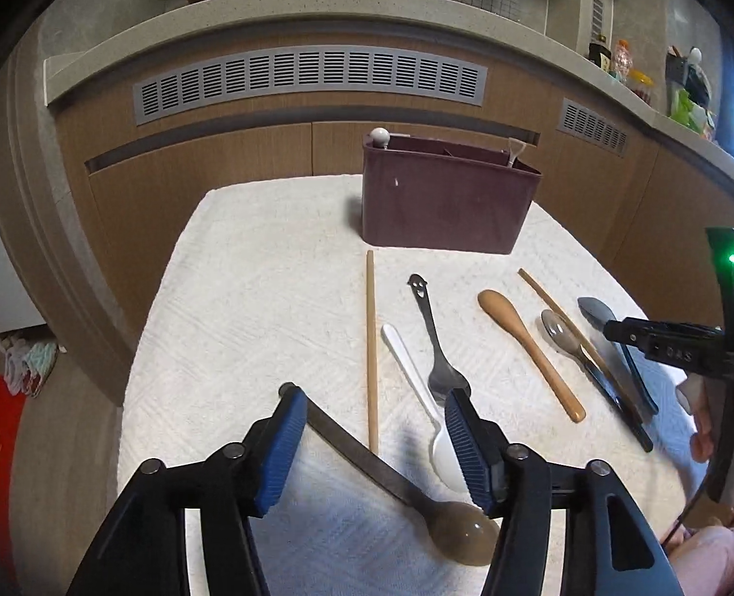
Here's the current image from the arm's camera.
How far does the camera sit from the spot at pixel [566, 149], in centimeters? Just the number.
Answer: 49.0
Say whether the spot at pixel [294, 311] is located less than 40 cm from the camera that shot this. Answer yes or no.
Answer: Yes
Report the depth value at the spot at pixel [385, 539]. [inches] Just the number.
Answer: 4.6
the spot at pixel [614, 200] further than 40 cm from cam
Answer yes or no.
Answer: Yes
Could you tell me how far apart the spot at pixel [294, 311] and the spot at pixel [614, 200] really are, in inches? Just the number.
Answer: 35.1
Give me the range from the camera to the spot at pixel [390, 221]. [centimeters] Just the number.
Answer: 29.2
